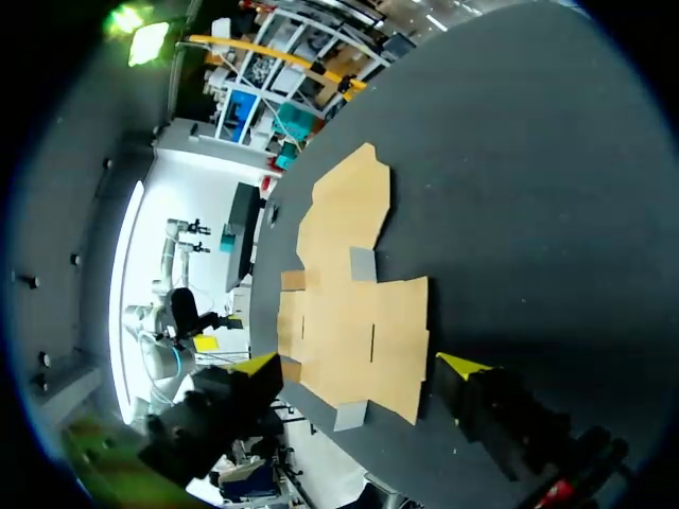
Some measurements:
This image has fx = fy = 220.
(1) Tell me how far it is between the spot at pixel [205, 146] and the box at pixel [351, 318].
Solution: 3.81 meters
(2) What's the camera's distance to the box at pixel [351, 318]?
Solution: 0.28 meters
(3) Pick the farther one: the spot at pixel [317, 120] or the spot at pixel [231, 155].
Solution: the spot at pixel [231, 155]
